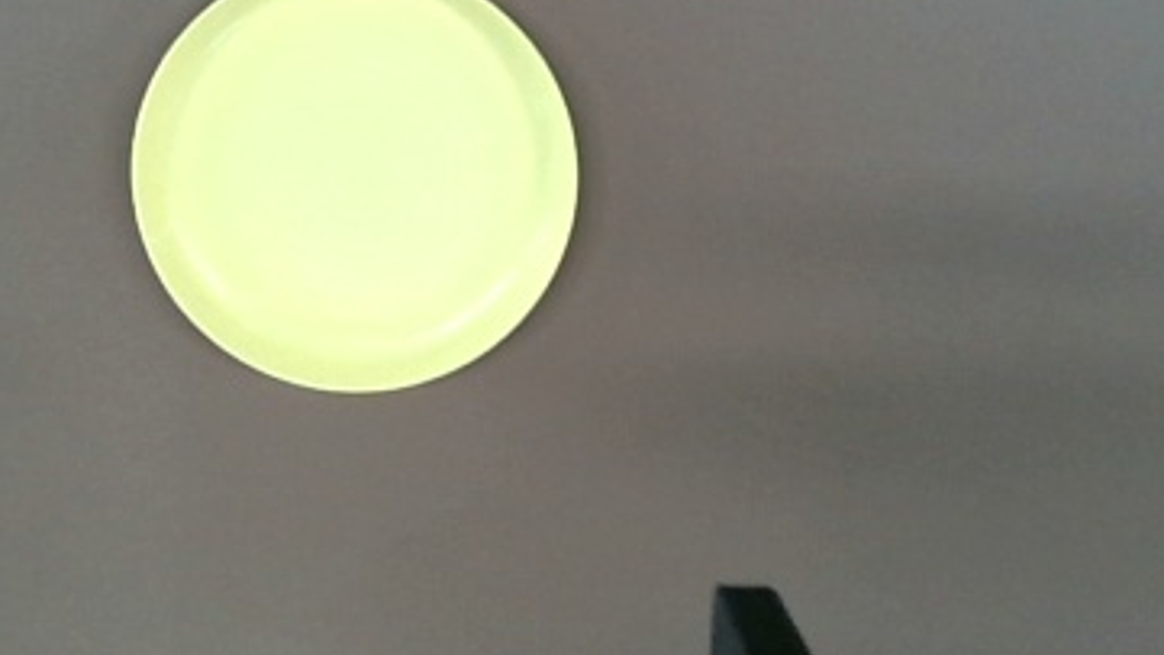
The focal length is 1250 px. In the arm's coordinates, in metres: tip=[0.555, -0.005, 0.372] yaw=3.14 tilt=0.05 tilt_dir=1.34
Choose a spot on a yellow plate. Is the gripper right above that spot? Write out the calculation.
Yellow plate: pixel (356, 140)
Where the gripper would land: (415, 160)
Offset right in the image ≈ -0.025 m
Offset up in the image ≈ 0.009 m
Image right, in the arm's axes = (cos(yaw), sin(yaw)) = (cos(3.14), sin(3.14)) = (-1.000, 0.002)
Image up, in the arm's axes = (-sin(yaw), cos(yaw)) = (-0.002, -1.000)
Move = offset right · image right + offset up · image up = -0.025 · (-1.000, 0.002) + 0.009 · (-0.002, -1.000) = (0.025, -0.009) m
Goal = tip + move = (0.555, -0.005) + (0.025, -0.009) = (0.580, -0.014) m
Length of the move = √(0.025² + (-0.009)²) = 0.027 m
Lined up (within 0.02 m)? 0.027 ≥ 0.02, so no
